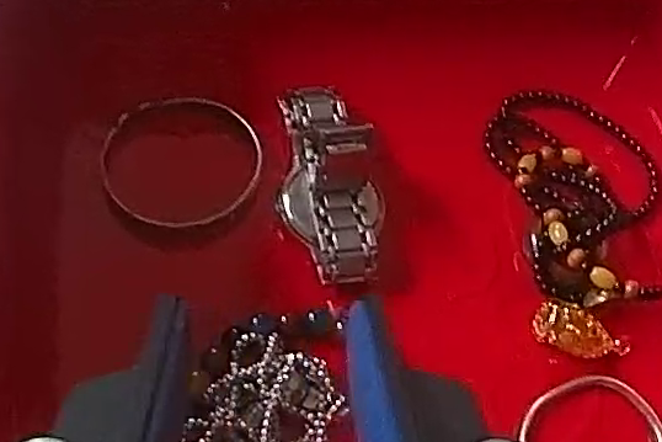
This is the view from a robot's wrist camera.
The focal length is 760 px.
**To help a person at the camera spot the steel watch, should I tell them it's right or left of the gold pendant? Return JSON.**
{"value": "left"}

**To close the gap between the steel watch and the gold pendant by moving only the steel watch, which way should the arm slide it in the image, left or right? Return JSON.**
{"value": "right"}

